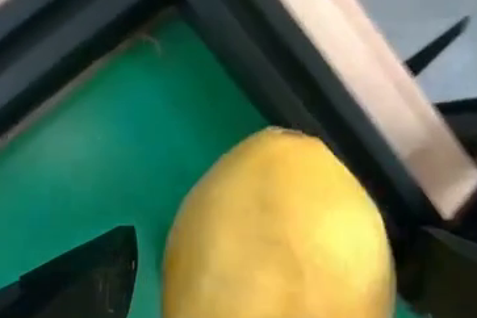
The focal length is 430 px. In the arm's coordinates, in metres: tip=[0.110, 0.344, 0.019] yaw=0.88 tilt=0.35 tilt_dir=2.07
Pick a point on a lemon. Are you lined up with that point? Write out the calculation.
Lemon: at (277, 277)
Where the gripper would land: (281, 248)
Offset right in the image ≈ -0.006 m
Offset up in the image ≈ -0.001 m
Image right, in the arm's axes = (cos(yaw), sin(yaw)) = (cos(0.88), sin(0.88)) = (0.637, 0.771)
Image up, in the arm's axes = (-sin(yaw), cos(yaw)) = (-0.771, 0.637)
Move = offset right × image right + offset up × image up = -0.006 × (0.637, 0.771) + (-0.001) × (-0.771, 0.637) = (-0.003, -0.005) m
Target = tip + move = (0.110, 0.344) + (-0.003, -0.005) = (0.107, 0.339) m
Distance to move = √((-0.003)² + (-0.005)²) = 0.006 m
Lined up (within 0.02 m)? 0.006 < 0.02, so yes
